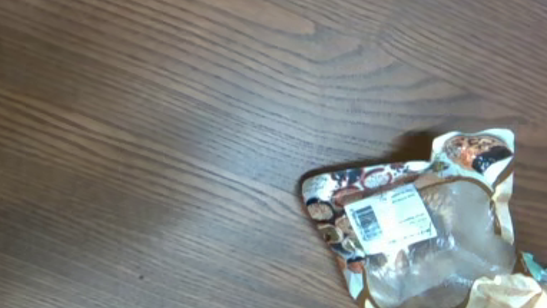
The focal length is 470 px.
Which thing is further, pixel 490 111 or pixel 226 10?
pixel 490 111

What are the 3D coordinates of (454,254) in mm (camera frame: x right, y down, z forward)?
(127, 71, 342)

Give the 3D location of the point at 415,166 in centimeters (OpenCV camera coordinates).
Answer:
(9.8, 1.0, 33.9)

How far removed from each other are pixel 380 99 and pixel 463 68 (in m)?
0.070

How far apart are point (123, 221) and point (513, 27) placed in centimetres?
33.1

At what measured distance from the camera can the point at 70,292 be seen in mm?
322

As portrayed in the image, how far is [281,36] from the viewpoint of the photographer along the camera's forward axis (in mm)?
348

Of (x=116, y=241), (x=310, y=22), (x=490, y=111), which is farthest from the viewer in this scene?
(x=490, y=111)

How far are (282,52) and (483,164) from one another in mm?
160

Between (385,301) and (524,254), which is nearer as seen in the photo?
(385,301)

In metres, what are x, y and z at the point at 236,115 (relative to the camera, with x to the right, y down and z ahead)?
(-0.027, -0.028, 0.343)

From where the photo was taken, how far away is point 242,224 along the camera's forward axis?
1.142ft

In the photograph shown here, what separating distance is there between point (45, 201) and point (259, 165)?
15.9 centimetres

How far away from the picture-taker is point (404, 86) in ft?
1.220

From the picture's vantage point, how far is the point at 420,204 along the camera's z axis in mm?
331

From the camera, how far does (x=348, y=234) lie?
1.104 feet

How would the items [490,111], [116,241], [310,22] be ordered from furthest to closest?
[490,111] → [310,22] → [116,241]

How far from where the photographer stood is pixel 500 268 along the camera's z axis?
345 millimetres

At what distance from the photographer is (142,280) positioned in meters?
0.333

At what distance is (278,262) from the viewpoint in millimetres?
356

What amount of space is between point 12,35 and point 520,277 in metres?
0.389

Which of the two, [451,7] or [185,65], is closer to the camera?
[185,65]
